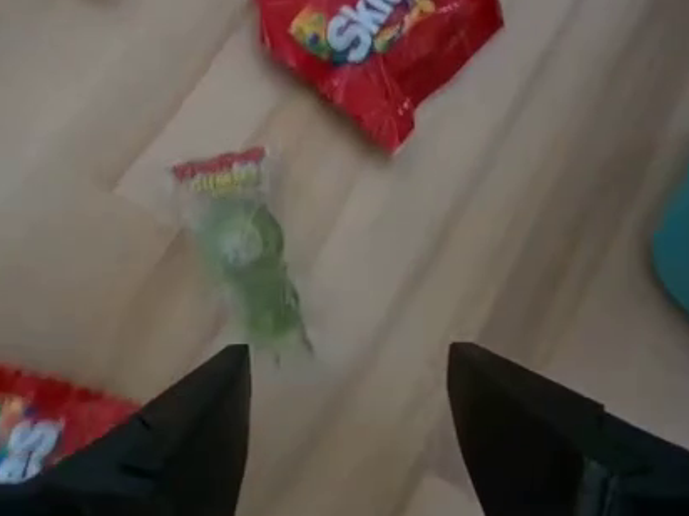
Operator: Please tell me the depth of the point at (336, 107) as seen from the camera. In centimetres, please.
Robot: About 17.4 centimetres.
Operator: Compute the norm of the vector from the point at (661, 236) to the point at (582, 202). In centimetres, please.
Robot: 2.5 centimetres or so.
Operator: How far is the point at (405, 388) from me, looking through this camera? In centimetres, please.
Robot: Looks like 15.8 centimetres.
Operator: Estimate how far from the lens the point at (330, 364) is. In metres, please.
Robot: Roughly 0.154 metres.
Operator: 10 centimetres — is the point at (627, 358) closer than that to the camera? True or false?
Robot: false
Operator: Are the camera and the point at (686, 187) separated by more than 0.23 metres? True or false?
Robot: false
